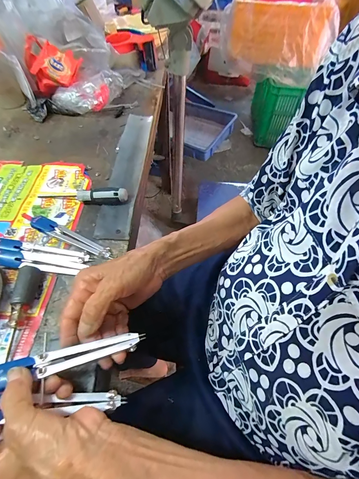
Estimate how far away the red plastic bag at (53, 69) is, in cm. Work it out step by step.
Edges: (46, 40), (46, 96)
Real size ≈ 12.3 cm
Size in pixels = 96 − 40 = 56 px
Focal length ≈ 250 px
Distance from the camera = focal length × real size / size in pixels = 250 × 12.3 / 56 = 54.9 cm
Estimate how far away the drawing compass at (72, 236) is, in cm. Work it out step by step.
Edges: (22, 214), (112, 258)
Real size ≈ 14.2 cm
Size in pixels = √((112 − 22)² + (258 − 214)²) = 100 px
Distance from the camera = focal length × real size / size in pixels = 250 × 14.2 / 100 = 35.5 cm
